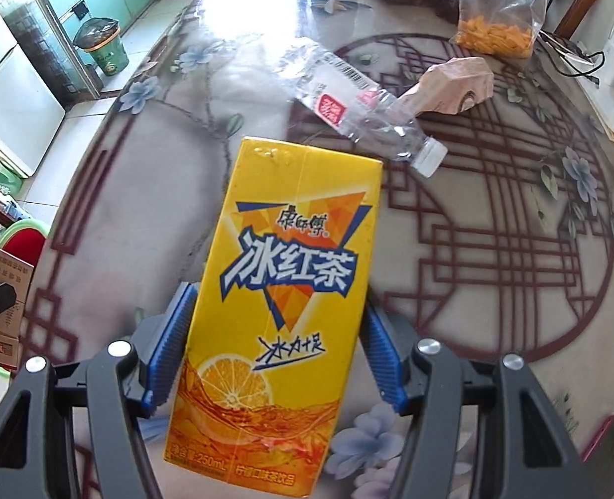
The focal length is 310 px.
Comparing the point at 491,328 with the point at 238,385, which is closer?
the point at 238,385

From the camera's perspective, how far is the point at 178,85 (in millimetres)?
304

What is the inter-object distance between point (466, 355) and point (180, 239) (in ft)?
0.813

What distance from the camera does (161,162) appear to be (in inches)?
10.40

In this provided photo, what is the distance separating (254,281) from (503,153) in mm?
307

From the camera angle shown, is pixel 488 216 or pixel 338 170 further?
pixel 488 216

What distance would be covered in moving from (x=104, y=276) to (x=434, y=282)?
10.82 inches

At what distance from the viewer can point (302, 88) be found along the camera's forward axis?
0.761 ft

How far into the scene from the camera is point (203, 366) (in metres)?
0.093

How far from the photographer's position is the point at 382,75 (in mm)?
307

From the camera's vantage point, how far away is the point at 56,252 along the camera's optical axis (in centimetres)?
23.0

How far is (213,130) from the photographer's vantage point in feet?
0.909

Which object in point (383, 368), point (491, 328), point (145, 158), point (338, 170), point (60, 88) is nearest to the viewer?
point (383, 368)

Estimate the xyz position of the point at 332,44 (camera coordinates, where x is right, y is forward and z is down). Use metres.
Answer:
(0.039, 0.329, -0.259)

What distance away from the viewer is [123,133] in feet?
0.919

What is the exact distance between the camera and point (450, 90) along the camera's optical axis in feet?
0.725

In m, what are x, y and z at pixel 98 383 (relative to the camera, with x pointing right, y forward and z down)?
(-0.050, 0.058, 0.035)

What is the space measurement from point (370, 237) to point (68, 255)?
10.94 inches

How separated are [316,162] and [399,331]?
0.065 meters

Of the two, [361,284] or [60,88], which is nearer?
[361,284]

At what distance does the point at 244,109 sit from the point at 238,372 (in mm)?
270

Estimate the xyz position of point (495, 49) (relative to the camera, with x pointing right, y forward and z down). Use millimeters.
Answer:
(294, 319, -280)

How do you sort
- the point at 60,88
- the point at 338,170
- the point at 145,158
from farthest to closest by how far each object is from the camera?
the point at 60,88, the point at 145,158, the point at 338,170
